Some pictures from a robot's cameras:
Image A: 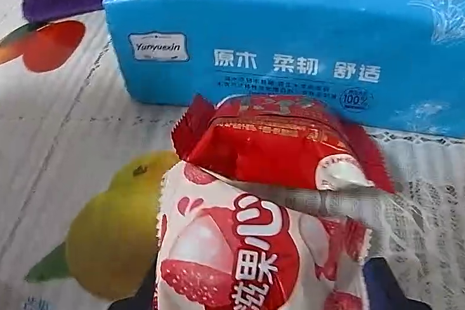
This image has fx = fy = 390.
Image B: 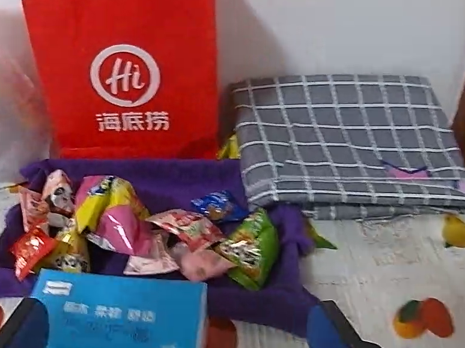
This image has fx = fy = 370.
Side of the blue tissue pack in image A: right.
